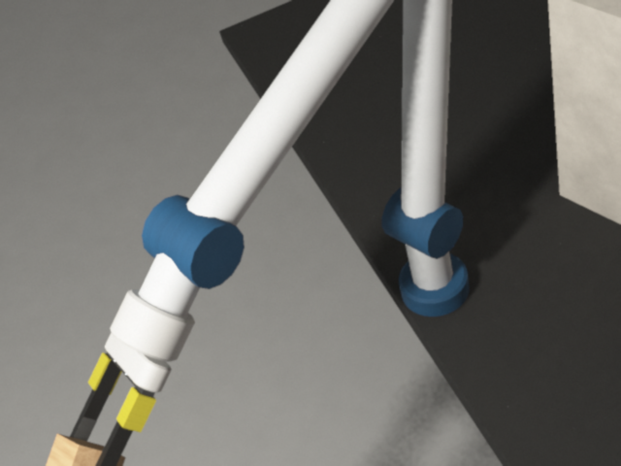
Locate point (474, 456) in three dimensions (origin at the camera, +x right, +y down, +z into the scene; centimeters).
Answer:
(30.0, 40.8, 198.9)

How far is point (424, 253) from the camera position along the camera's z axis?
135.6 centimetres

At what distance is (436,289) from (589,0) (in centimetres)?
41.2

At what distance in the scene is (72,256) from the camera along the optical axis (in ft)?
8.433

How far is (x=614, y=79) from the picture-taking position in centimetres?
131.3

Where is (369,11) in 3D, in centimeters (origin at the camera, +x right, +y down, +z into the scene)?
(5.9, -22.2, 109.3)

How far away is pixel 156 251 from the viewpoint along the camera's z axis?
42.36 inches

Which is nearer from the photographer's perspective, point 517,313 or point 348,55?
point 348,55

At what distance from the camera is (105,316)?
241.6cm

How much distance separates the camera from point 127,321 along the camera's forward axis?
3.476ft

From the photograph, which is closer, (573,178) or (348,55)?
(348,55)

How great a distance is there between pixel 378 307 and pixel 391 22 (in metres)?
0.639

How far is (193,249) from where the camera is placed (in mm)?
1036

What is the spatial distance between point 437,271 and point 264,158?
41.1cm

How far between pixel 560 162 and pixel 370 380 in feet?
2.602

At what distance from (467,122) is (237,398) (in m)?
0.808

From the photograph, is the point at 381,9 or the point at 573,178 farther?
the point at 573,178

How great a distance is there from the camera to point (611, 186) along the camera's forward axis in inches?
57.06

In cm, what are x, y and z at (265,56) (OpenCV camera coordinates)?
(-7.9, -30.9, 191.3)

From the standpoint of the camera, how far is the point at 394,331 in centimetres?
222.3

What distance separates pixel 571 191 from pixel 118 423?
0.759 m
